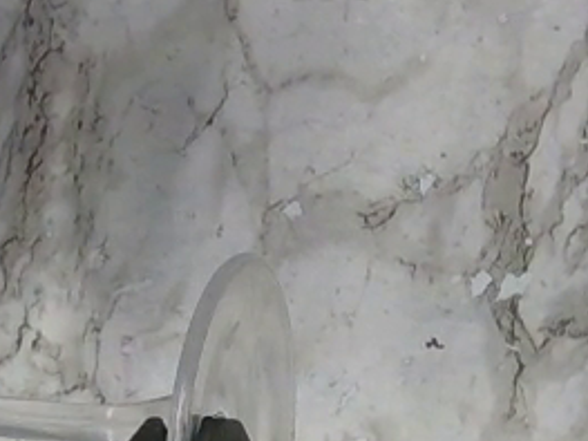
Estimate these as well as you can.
Taking depth into account, point x=461, y=334 and point x=356, y=325 are 35 millimetres apart.
By my estimate, point x=461, y=334 is 294 millimetres from the camera.
Seen from the camera, point x=439, y=343 lies at a depth of 294 millimetres.
Relative to the camera, point x=403, y=426 sits at a depth of 292 millimetres.
Measured from the camera, point x=195, y=39 is 321 millimetres away.
The real-world distance between point x=68, y=301 and point x=195, y=39 is approximately 105 millimetres.
The camera sees point x=231, y=177 at a depth of 312 millimetres.
Along the camera's viewing axis, point x=356, y=325 is 299 millimetres out.
